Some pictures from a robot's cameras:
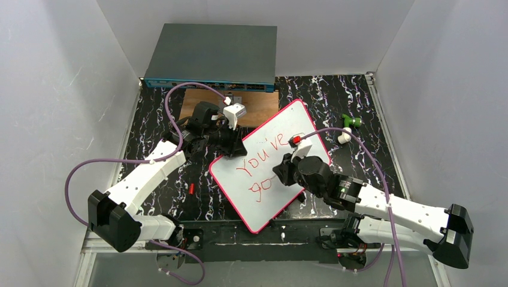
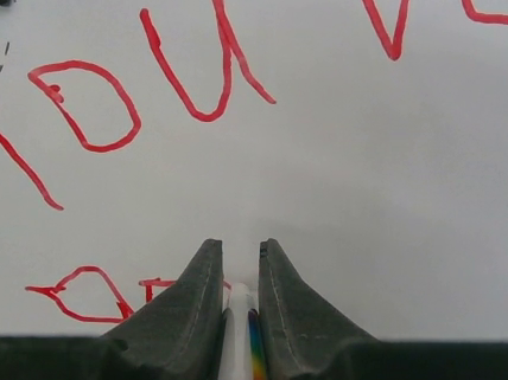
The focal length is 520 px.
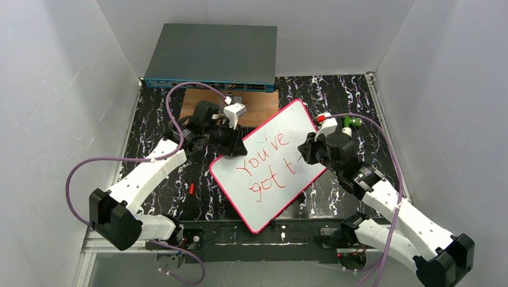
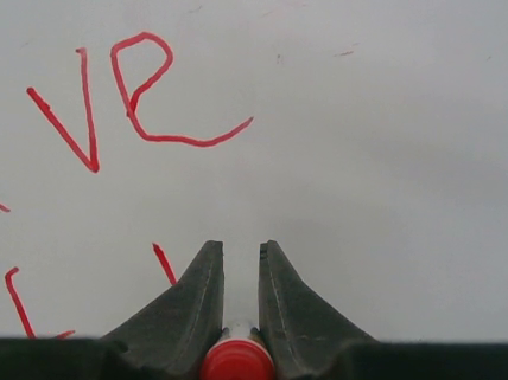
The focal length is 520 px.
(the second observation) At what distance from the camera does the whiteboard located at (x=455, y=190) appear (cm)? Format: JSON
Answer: {"result_cm": 17.6}
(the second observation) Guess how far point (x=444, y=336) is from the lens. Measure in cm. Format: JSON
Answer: {"result_cm": 20.5}
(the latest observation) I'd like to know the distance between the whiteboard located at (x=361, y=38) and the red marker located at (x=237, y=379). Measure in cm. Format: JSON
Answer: {"result_cm": 14.4}
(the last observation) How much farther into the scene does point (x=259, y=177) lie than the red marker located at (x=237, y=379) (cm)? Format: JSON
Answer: {"result_cm": 13.1}
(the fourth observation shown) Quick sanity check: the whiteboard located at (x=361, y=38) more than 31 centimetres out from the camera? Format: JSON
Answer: {"result": false}
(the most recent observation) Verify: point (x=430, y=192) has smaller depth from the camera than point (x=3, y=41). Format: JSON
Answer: {"result": false}
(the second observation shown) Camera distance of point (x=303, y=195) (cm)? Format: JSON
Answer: {"result_cm": 18.1}
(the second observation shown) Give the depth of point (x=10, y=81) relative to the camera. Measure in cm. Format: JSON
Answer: {"result_cm": 16.8}
